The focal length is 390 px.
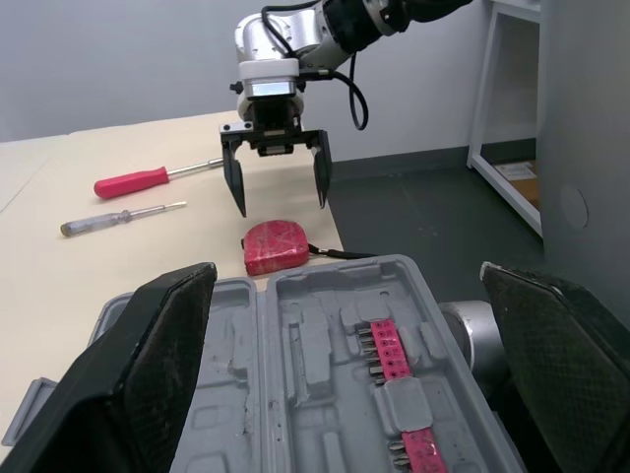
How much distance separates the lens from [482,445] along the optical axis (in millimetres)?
210

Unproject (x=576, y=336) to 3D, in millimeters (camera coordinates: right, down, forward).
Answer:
(45, 17, 66)

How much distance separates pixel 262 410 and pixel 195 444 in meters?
0.04

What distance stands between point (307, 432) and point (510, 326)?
166mm

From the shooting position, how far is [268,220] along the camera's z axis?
402 millimetres

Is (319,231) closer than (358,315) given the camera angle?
No

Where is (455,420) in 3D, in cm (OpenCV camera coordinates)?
(7.9, 10.5, 22.3)

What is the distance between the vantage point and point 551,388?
0.240ft

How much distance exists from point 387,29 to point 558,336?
33.9cm

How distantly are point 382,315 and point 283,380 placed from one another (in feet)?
0.27

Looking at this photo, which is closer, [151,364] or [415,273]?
[151,364]

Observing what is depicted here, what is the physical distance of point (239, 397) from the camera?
9.40 inches

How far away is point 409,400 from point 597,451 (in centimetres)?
16.8

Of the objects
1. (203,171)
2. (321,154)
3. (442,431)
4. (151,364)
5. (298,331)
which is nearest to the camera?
(151,364)

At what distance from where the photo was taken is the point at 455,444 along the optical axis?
8.37 inches

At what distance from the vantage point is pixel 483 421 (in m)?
0.21

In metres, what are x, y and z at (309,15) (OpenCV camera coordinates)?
(-0.008, -0.202, 0.348)

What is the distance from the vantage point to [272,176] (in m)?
0.47

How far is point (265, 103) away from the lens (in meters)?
0.33

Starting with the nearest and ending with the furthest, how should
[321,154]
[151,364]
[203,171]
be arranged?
[151,364], [321,154], [203,171]

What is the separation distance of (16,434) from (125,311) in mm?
237

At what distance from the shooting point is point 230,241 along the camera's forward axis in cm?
38.1

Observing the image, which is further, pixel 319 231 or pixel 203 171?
pixel 203 171
